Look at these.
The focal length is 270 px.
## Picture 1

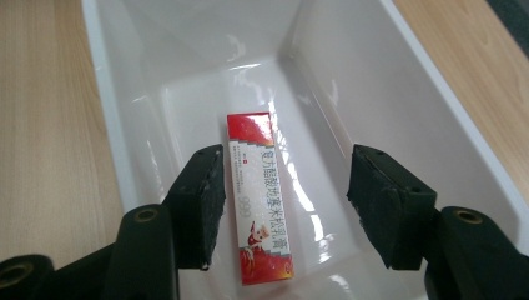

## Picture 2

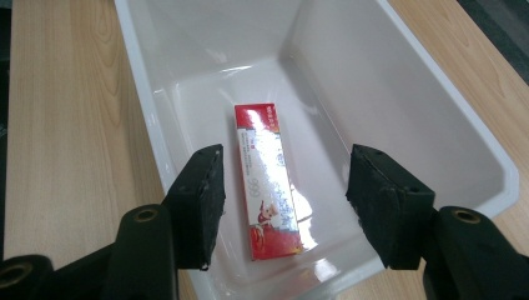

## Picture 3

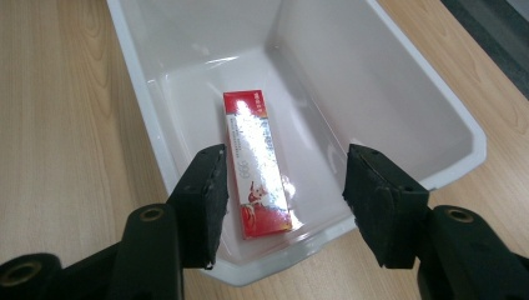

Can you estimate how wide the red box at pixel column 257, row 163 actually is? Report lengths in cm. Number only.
4.0
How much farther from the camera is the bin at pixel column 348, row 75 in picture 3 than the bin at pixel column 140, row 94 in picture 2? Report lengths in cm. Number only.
10.8
